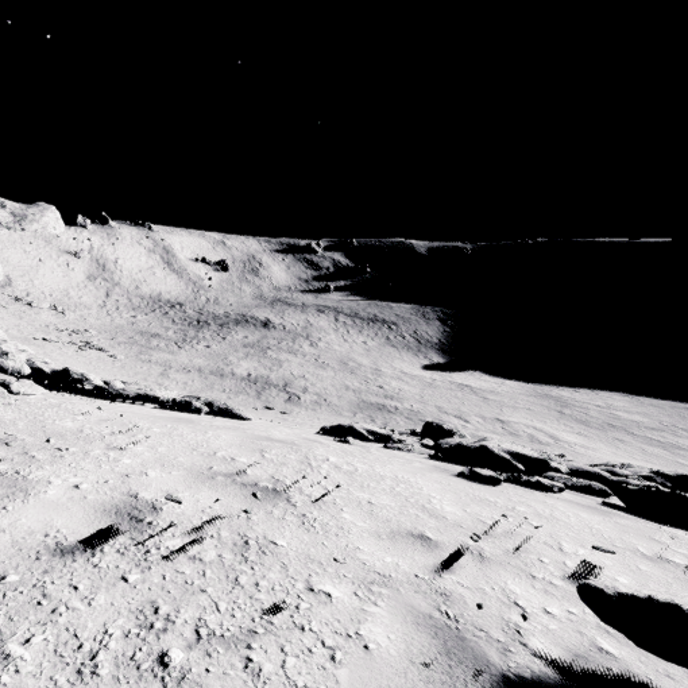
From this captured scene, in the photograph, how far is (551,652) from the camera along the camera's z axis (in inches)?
88.0

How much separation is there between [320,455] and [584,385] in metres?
57.3

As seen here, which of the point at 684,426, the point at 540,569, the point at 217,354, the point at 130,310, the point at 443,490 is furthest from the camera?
the point at 130,310

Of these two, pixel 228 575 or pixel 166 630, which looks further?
pixel 228 575

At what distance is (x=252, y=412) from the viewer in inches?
1053

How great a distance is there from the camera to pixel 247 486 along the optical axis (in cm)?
387

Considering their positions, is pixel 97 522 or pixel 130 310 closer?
pixel 97 522

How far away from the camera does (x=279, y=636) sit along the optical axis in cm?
206

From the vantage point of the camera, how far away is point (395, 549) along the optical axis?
10.2 feet

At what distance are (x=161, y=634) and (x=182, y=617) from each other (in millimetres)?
139

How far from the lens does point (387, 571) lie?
279cm

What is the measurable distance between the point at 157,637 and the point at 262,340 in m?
56.5

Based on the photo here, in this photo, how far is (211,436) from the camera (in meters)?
5.31

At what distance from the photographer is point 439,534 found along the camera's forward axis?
137 inches

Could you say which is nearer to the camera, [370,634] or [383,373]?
[370,634]

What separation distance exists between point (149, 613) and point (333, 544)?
1.28 m

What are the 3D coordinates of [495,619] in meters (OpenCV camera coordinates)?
(0.85, 1.54, 2.44)

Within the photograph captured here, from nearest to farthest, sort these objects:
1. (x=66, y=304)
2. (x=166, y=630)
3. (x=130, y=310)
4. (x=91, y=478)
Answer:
(x=166, y=630) < (x=91, y=478) < (x=66, y=304) < (x=130, y=310)

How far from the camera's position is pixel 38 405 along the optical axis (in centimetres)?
551

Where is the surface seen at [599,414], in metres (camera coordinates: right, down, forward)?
(23.25, 6.43, 38.70)

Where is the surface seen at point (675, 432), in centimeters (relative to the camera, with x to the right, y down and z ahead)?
(2717, 724, 3479)

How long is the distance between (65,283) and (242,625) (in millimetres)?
81137

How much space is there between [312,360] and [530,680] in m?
47.8
